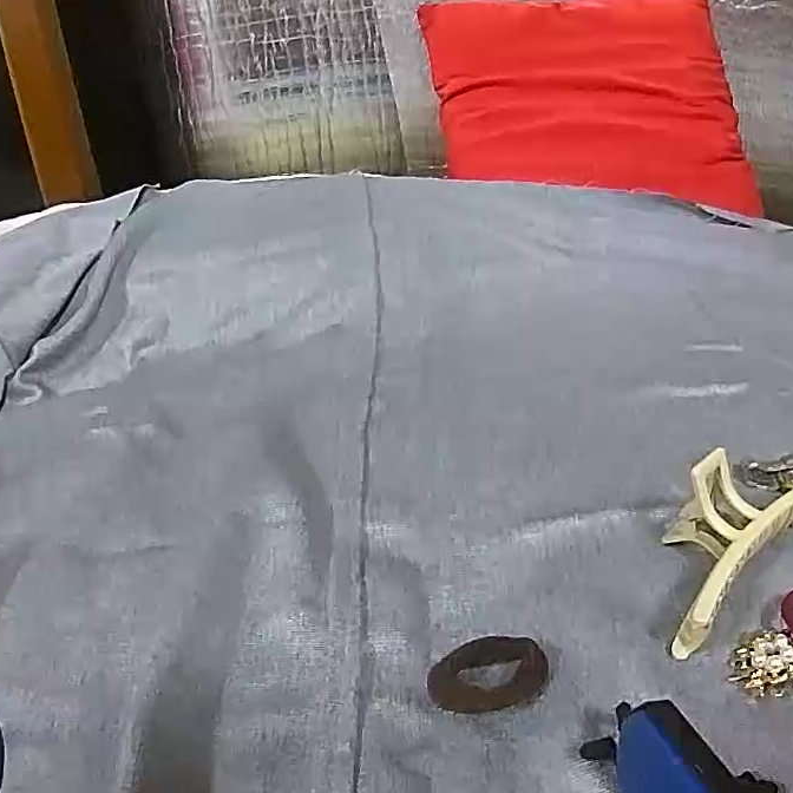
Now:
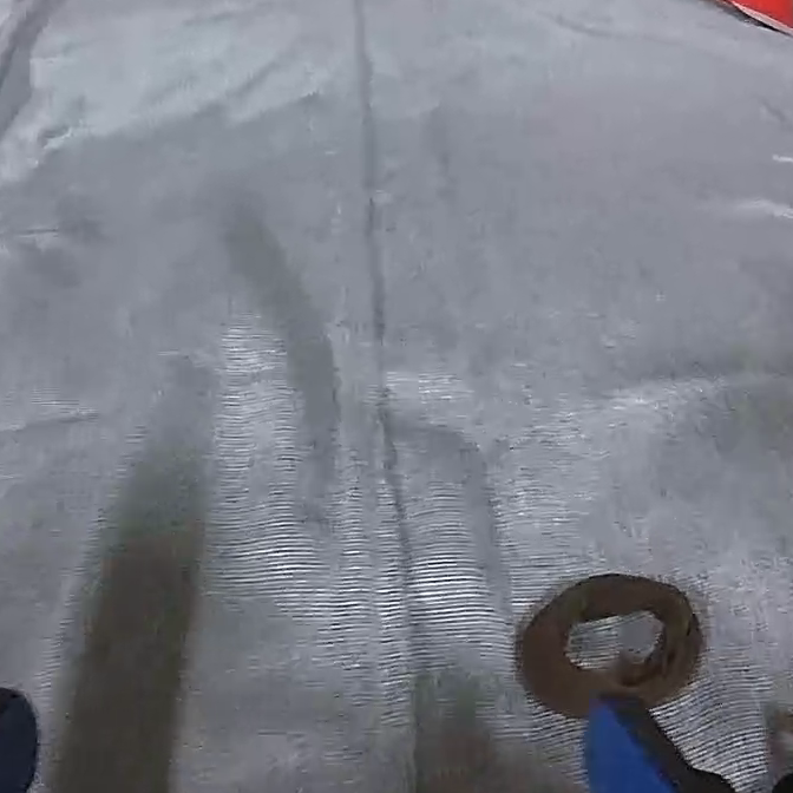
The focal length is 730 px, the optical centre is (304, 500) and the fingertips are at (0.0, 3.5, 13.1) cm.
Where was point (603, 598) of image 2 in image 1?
[488, 651]
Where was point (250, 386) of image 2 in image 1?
[277, 528]
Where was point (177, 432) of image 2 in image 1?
[228, 556]
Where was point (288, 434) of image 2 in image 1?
[298, 556]
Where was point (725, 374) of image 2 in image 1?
[593, 514]
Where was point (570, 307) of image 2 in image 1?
[494, 478]
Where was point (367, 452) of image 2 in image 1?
[347, 570]
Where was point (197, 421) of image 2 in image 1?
[241, 550]
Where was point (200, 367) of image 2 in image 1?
[246, 518]
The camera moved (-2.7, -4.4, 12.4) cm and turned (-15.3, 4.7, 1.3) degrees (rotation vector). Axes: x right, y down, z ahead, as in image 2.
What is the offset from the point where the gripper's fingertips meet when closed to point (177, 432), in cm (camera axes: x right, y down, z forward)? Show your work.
Same point in image 1: (228, 556)
Lens distortion: small
Corrected for the turn = (228, 556) rotated by (15.3, -4.7, -1.3) degrees = (164, 361)
Disparity in y = 361 - 432 = -71 px
Pixels from centre = 361 - 500 = -139 px
Depth = (focal length * move down - pixels from centre * move ahead) / disparity = (730 * (-4.4) - (-139) * 12.4) / (-71) = (-3212 - (-1723.6)) / (-71) = -1488.4 / (-71) = 21.0 cm
Right of the camera = (x - centre x) * depth / focal length = (177 - 304) * 21.0 / 730 = -3.7 cm
Down from the camera = (y - centre y) * depth / focal length = (432 - 500) * 21.0 / 730 = -2.0 cm
Offset = (right, down, depth) - fingertips = (-3.7, -2.0, 21.0) - (0.0, 3.5, 13.1) = (-3.7, -5.5, 7.9) cm
Between the fingers? no
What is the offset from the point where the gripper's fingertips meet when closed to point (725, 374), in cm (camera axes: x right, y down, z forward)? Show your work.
Same point in image 1: (593, 514)
Lens distortion: too large to triangulate
Depth by eye ≈ 21.2 cm
Right of the camera ≈ 14.1 cm
Down from the camera ≈ -4.2 cm
Offset = (right, down, depth) - fingertips = (14.1, -4.2, 21.2) - (0.0, 3.5, 13.1) = (14.1, -7.7, 8.1) cm
Between the fingers? no
